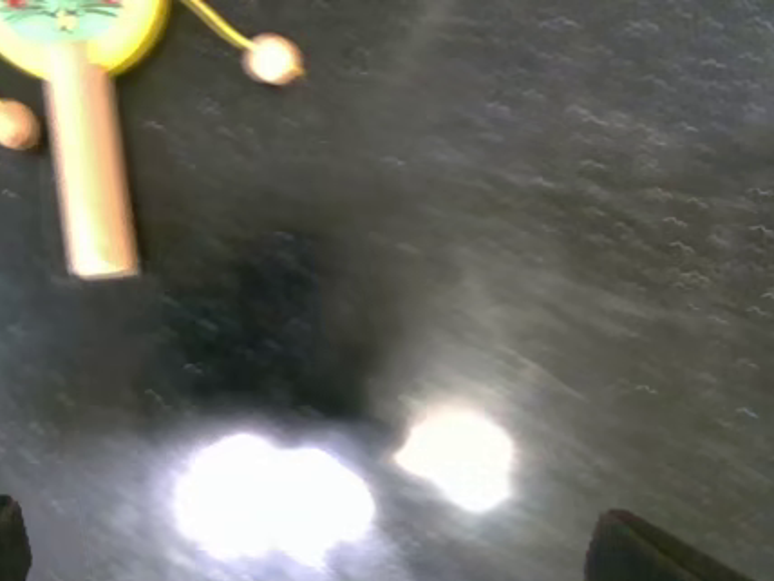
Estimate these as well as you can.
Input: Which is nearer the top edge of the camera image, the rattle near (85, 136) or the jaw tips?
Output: the rattle near (85, 136)
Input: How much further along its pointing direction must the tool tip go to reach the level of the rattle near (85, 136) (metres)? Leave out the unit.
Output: 0.085
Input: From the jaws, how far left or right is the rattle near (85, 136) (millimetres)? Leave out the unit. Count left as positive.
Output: 64
